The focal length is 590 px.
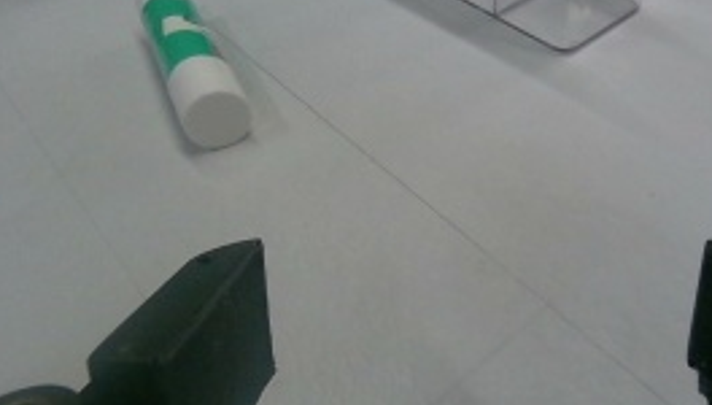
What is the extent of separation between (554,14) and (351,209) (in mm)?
123

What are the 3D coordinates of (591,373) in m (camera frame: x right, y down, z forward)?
(0.067, 0.048, 0.156)

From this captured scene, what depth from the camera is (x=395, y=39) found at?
27.3 centimetres

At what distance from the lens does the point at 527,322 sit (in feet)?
0.56

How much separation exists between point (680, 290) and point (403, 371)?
90 mm

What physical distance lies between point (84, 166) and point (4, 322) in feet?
0.23

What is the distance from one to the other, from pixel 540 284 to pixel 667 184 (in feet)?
0.21

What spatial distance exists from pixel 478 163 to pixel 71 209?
0.491 feet

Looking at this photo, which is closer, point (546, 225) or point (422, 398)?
point (422, 398)

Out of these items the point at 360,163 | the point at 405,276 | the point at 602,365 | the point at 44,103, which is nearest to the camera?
the point at 602,365

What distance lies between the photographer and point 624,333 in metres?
0.16

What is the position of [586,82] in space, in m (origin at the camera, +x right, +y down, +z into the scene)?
(0.096, -0.050, 0.238)

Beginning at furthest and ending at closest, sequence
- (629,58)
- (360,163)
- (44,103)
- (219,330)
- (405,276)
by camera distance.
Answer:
(44,103) → (629,58) → (360,163) → (405,276) → (219,330)

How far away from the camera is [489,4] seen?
27.4 centimetres

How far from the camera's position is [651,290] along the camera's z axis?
17.1 centimetres

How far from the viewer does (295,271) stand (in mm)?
194

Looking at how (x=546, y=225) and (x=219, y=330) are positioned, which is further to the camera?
(x=546, y=225)

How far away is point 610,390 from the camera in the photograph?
152 mm

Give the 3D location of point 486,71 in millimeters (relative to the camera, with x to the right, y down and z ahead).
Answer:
(57, -56, 250)

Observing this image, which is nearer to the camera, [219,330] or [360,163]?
[219,330]

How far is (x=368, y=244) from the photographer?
19.7 centimetres

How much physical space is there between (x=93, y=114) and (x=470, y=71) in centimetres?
16.0

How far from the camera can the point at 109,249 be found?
0.21 metres
